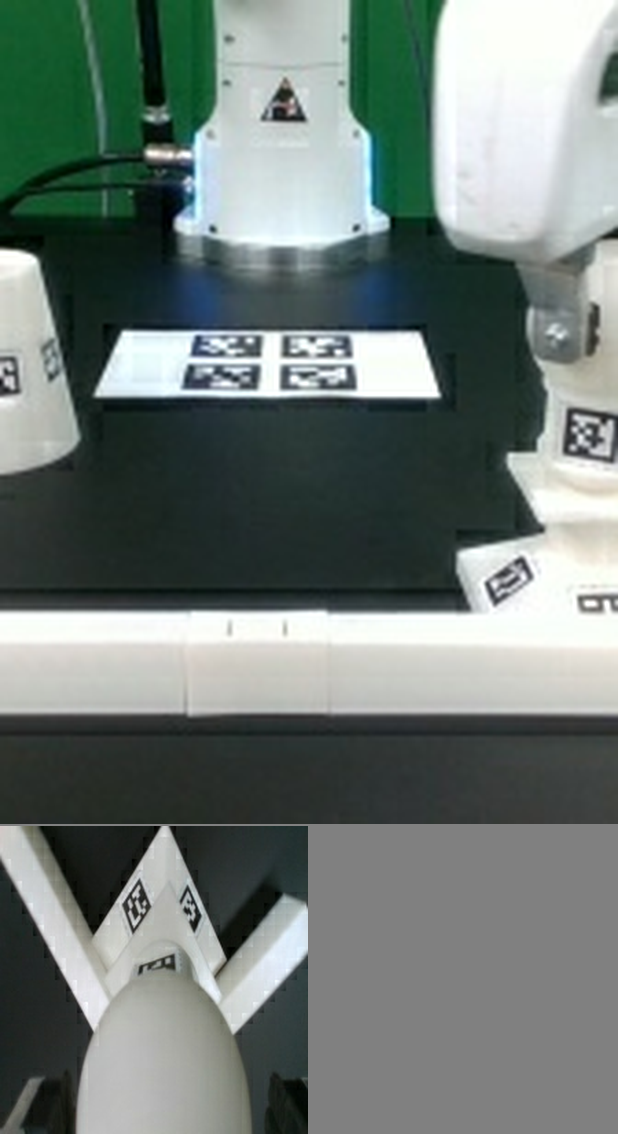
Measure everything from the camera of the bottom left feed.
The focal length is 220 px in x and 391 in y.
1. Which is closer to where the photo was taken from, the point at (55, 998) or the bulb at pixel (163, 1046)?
bulb at pixel (163, 1046)
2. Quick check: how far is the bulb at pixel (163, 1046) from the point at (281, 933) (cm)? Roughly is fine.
15
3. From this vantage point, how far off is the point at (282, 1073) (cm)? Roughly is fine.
23
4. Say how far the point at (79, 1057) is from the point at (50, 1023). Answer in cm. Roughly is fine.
3
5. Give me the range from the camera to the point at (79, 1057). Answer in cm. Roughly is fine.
22
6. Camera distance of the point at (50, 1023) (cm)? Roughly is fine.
21
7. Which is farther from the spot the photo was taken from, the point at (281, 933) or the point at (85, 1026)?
point at (85, 1026)
